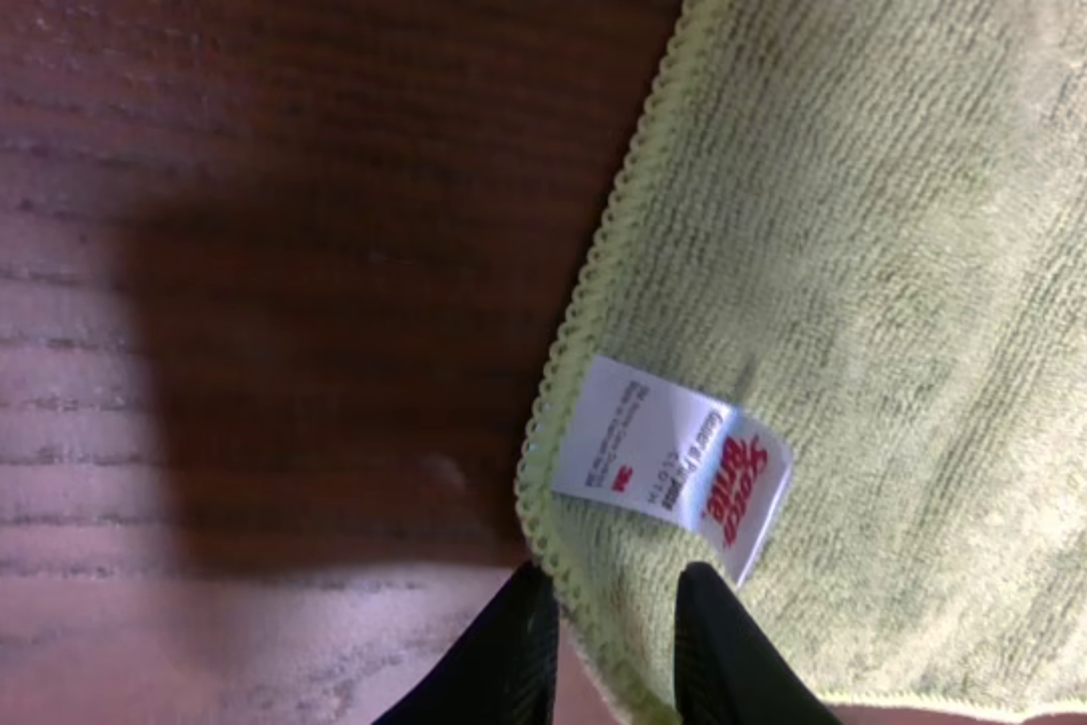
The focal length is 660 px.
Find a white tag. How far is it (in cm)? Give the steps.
Pixel: (669, 456)
Endpoints: (647, 511), (705, 397)
Size in pixels = √((705 - 647)² + (511 - 397)²) = 128 px
Actual size ≈ 2.1 cm
Depth = focal length × actual size / size in pixels = 660 × 2.1 / 128 = 10.8 cm
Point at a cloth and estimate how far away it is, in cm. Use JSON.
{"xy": [926, 220], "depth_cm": 10.8}
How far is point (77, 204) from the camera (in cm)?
6.8
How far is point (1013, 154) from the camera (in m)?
0.110
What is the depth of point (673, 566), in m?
0.112
